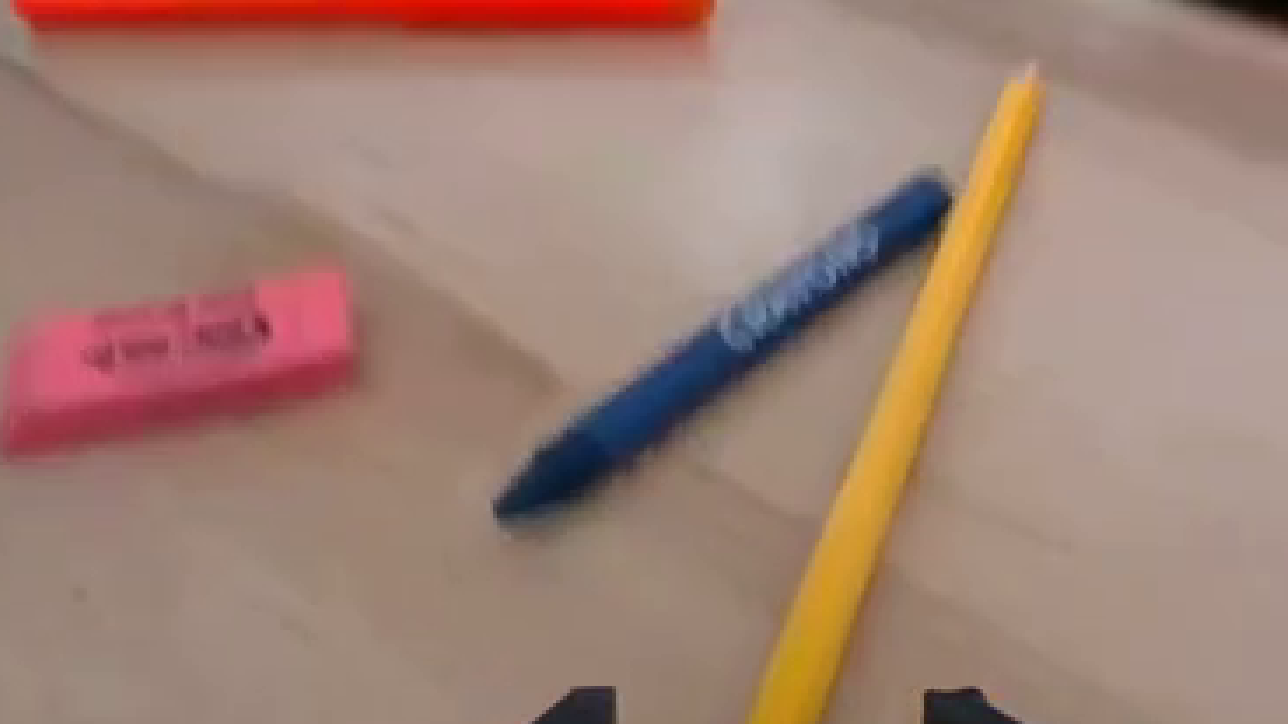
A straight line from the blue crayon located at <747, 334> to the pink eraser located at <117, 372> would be 8.5 centimeters long.
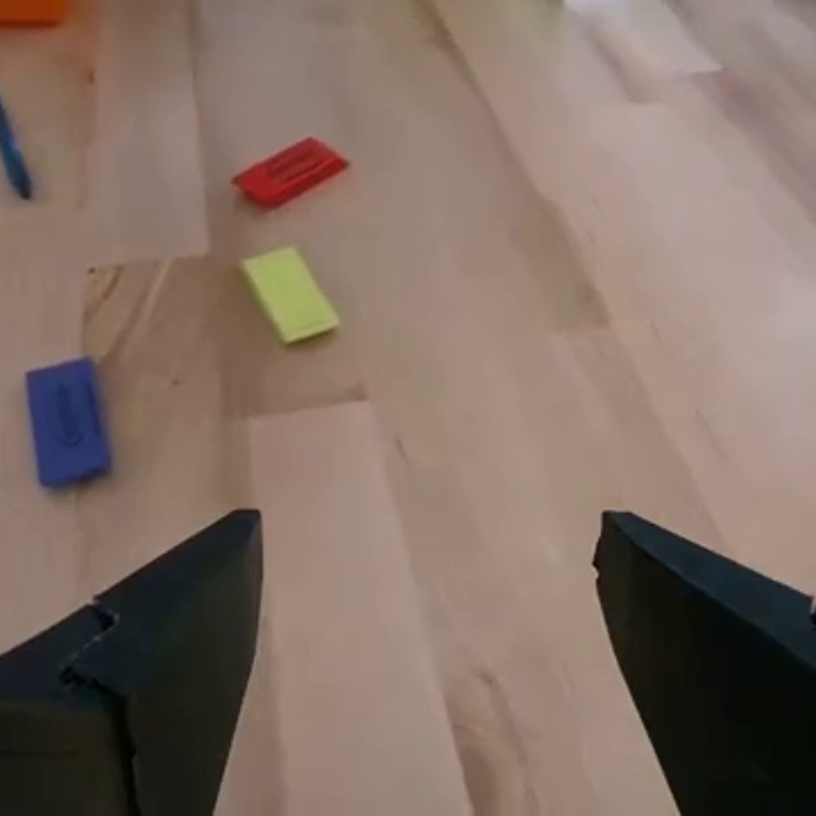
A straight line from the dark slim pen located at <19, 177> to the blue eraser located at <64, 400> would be 12.4 centimeters long.
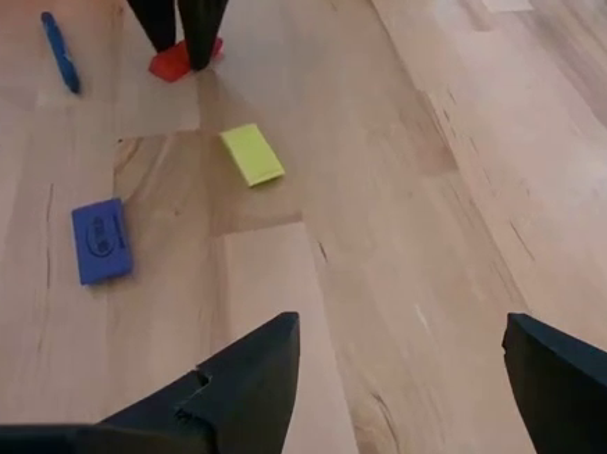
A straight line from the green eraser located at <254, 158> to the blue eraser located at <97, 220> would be 8.3 centimeters long.
